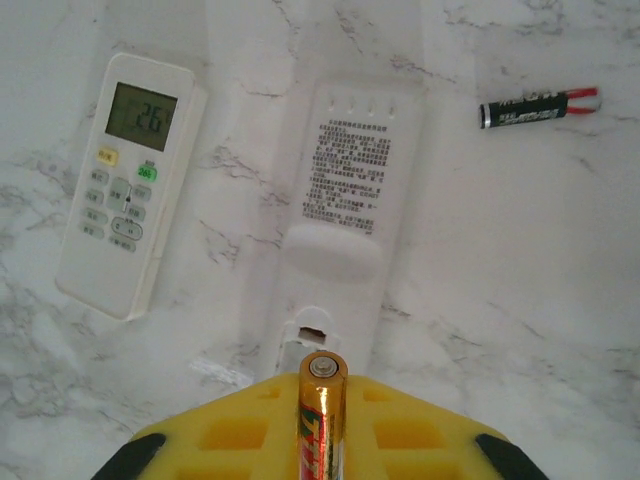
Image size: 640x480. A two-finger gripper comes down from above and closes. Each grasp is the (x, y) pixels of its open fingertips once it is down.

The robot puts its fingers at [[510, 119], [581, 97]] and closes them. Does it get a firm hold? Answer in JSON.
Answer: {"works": false, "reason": "too_narrow"}

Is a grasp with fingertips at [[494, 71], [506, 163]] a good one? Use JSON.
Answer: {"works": true}

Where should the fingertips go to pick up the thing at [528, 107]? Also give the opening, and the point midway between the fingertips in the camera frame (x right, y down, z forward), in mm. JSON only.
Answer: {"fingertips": [[533, 71], [542, 149]], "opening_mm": 32, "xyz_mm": [88, -54, 158]}

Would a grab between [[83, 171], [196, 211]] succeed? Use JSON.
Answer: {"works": true}

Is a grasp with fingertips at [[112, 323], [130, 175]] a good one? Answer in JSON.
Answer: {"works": false, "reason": "finger_hits_object"}

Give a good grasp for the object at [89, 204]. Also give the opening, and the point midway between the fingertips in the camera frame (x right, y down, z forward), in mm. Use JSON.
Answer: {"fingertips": [[77, 168], [203, 216]], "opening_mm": 86, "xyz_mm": [-98, -28, 209]}

